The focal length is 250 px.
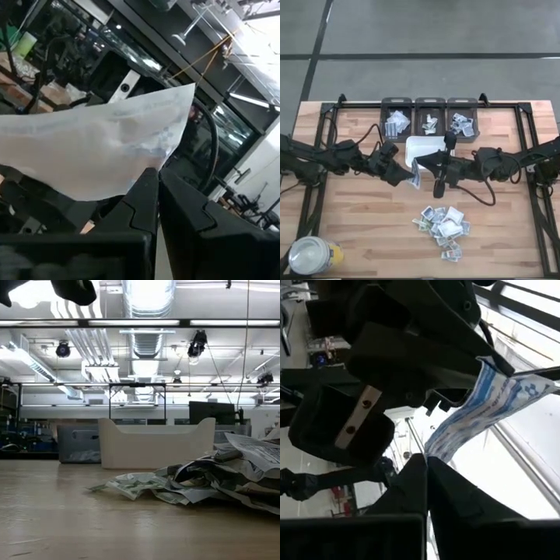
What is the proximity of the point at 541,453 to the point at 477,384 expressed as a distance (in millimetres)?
3257

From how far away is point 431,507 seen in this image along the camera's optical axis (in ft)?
0.30

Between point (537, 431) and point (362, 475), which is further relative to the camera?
point (537, 431)

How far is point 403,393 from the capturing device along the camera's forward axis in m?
0.15

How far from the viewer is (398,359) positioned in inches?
4.70

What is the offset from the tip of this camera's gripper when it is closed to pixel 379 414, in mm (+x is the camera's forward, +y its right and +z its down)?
(61, -31, -24)

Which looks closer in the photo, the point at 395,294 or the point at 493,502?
the point at 493,502

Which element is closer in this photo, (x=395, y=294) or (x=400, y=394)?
(x=395, y=294)

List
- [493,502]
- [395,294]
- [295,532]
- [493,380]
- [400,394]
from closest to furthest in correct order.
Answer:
1. [295,532]
2. [493,502]
3. [493,380]
4. [395,294]
5. [400,394]

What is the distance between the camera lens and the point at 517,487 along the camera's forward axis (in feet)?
10.45

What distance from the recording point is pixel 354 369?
13.4 centimetres

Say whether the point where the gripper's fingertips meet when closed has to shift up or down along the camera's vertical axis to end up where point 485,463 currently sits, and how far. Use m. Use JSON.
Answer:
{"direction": "down", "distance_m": 0.611}

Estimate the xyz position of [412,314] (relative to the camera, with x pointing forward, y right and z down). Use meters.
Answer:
(0.118, -0.004, -0.049)

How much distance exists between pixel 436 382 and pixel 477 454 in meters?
3.94

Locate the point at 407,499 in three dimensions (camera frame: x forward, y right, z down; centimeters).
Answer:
(6.7, -0.3, 2.1)

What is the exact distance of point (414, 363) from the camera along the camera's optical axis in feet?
0.39

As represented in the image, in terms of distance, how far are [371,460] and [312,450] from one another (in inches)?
1.63

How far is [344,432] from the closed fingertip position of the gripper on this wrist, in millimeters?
73

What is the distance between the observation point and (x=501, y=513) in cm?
6.1

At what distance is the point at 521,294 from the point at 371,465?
2019mm

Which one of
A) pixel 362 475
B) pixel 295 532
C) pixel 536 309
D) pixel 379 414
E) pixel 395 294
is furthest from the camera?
pixel 536 309

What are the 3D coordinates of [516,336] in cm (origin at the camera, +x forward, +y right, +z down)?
(266.4, 99.0, -86.5)

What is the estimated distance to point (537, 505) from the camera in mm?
2911

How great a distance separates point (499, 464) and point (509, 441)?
15.64 inches

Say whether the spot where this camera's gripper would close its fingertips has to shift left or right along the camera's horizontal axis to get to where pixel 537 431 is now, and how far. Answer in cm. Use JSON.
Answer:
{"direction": "right", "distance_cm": 137.8}

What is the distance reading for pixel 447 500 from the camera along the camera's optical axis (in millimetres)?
72

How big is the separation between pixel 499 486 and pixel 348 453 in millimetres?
3502
